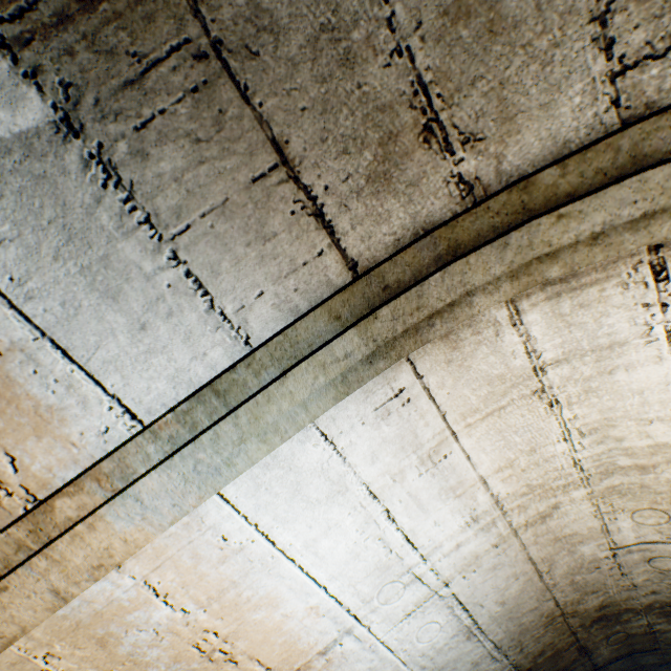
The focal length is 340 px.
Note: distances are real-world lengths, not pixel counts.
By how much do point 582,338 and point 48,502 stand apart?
1454mm

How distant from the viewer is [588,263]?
0.81 meters

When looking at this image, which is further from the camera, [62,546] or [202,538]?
[202,538]

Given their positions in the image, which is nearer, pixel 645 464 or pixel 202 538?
pixel 202 538

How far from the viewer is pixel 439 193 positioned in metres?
0.81

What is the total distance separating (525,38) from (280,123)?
0.51 meters

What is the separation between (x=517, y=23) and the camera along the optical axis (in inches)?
25.4

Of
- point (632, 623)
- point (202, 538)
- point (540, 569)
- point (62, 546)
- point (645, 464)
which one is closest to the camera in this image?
point (62, 546)

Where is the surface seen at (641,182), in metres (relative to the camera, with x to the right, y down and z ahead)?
(0.62, -0.31, 0.68)

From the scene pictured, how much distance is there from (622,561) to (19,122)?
2.41m

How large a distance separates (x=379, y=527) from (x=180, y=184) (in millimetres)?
1182

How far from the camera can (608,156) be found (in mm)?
689

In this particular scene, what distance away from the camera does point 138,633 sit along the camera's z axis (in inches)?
39.8

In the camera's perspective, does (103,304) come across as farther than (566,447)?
No

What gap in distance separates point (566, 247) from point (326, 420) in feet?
2.51

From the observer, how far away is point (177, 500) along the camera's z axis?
2.92 ft

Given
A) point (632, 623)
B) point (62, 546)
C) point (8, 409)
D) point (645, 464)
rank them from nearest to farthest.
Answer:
point (8, 409)
point (62, 546)
point (645, 464)
point (632, 623)

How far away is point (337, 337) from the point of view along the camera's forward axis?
0.86m

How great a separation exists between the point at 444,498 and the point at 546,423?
43cm

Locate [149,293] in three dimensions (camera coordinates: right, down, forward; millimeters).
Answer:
(-432, -99, 779)

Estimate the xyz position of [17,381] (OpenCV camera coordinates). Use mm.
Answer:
(-716, 103, 755)

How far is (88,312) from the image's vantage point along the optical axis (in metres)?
0.76

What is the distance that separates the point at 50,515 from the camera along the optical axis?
81 centimetres
